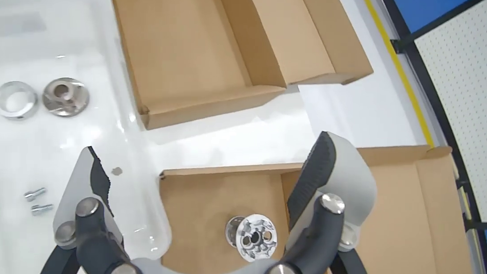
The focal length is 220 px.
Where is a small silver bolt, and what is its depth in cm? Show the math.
Position in the image: (34, 193)
Edges: (25, 198), (45, 188)
Size in pixels = √((45 - 25)² + (198 - 188)²) = 22 px
Real size ≈ 2.5 cm
Distance from the camera = focal length · real size / size in pixels = 220 · 2.5 / 22 = 25.0 cm
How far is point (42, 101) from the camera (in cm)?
28.5
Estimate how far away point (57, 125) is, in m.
0.28
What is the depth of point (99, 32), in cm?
33.5
